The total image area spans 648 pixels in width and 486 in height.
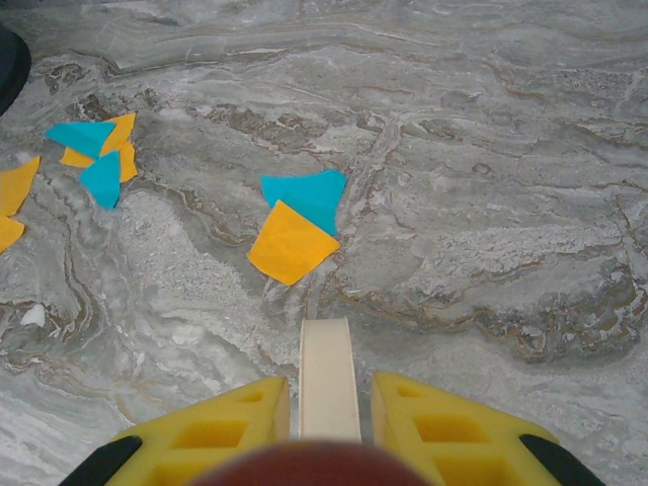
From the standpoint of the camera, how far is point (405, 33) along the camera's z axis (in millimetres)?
401

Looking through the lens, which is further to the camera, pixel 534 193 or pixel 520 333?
pixel 534 193

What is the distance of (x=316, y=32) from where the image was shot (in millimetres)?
421

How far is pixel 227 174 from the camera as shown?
0.35 meters

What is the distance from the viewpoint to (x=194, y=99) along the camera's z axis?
40.0 cm

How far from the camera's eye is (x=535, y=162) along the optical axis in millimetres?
313

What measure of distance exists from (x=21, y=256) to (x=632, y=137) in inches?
20.38

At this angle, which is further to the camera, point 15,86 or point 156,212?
point 15,86

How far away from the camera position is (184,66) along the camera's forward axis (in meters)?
0.43

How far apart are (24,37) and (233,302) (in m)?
0.48

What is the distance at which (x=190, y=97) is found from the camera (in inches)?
15.83

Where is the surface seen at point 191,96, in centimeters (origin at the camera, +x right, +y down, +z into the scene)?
(-13.7, -15.0, 40.3)

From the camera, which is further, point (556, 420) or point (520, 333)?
point (520, 333)

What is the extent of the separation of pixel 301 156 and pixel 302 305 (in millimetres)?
136

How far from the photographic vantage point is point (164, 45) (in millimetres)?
449

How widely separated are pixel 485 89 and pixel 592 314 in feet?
0.69

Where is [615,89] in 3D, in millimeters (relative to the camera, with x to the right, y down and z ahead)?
(247, -131, 334)

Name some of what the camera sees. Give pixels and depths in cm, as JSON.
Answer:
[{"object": "cream bar", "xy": [326, 354], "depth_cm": 17.5}]
